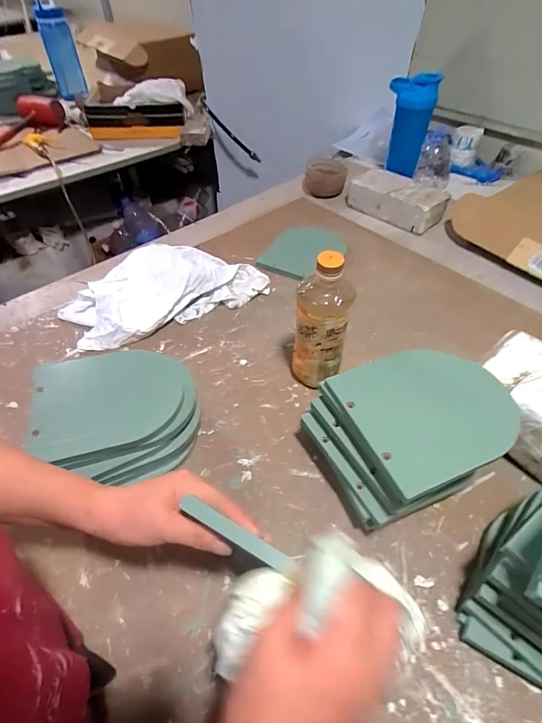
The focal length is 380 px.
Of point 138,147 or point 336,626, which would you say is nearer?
point 336,626

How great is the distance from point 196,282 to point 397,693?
589 millimetres

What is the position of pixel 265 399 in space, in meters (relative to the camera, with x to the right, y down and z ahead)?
(-0.008, 0.057, 0.550)

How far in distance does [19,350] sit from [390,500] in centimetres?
60.1

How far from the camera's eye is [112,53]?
1637 millimetres

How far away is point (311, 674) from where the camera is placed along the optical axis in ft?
0.643

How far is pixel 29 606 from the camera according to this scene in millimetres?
231

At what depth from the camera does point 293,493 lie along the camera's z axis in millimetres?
455

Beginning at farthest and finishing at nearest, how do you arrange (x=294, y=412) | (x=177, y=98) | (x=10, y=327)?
(x=177, y=98)
(x=10, y=327)
(x=294, y=412)

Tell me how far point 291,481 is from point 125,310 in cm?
40.1

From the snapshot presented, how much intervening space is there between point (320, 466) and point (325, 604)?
0.877 ft

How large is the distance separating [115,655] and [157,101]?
151.9 centimetres

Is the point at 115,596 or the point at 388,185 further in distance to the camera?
the point at 388,185

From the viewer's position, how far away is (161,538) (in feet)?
0.966

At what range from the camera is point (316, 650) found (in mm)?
204

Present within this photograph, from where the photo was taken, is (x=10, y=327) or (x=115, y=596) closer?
(x=115, y=596)

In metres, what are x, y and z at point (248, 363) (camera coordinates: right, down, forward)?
(-0.036, 0.005, 0.599)

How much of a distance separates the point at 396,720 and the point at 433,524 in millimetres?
187

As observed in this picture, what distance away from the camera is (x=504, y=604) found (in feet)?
1.054

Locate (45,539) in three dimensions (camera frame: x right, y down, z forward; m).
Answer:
(-0.249, 0.197, 0.406)

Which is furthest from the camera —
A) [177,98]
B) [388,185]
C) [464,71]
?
[177,98]

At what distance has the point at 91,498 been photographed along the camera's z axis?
305 mm

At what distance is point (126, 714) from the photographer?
0.312m
